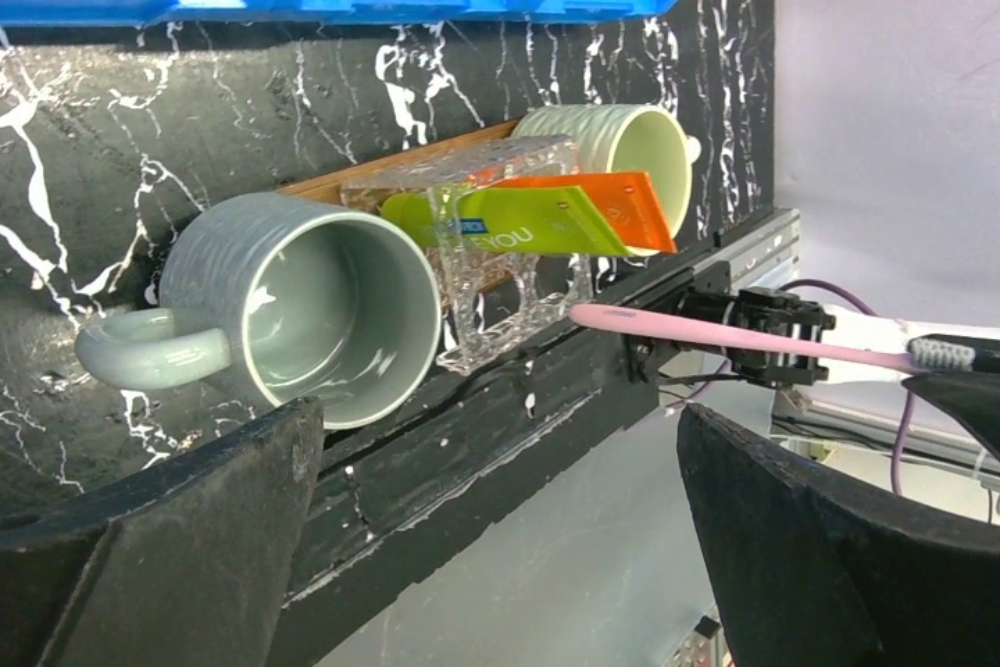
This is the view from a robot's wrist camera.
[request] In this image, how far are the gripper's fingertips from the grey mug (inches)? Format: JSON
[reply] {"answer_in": 7.7}
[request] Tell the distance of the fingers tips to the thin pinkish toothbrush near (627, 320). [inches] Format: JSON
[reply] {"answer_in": 7.4}
